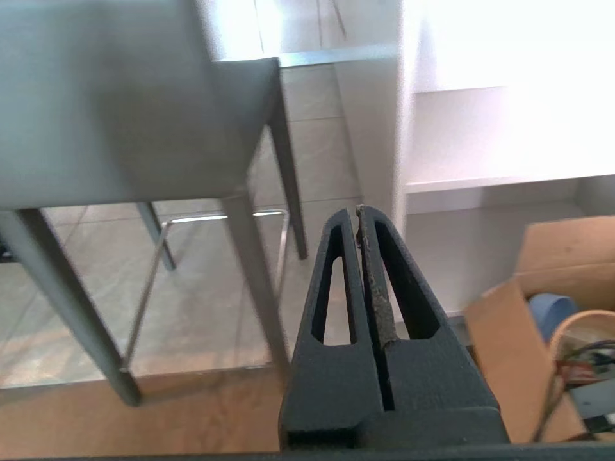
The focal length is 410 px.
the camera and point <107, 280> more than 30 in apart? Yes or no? yes
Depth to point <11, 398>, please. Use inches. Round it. 38 in
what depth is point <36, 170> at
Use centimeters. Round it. 53 cm
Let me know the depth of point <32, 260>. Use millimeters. 640 mm
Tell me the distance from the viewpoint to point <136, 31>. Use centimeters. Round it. 41 cm
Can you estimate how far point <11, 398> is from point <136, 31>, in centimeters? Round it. 95 cm
